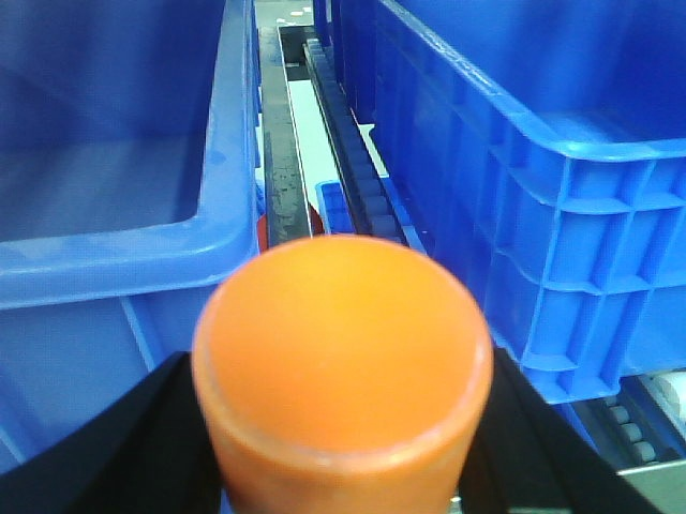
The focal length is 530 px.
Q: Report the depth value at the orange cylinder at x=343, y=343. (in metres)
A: About 0.079 metres.
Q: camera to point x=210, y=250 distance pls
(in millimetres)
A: About 160 millimetres.
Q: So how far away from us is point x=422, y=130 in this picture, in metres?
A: About 0.403 metres.
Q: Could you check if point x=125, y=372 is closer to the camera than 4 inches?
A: No.
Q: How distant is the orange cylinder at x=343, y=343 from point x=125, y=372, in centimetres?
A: About 13.2 centimetres.
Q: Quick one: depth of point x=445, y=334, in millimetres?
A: About 81 millimetres.
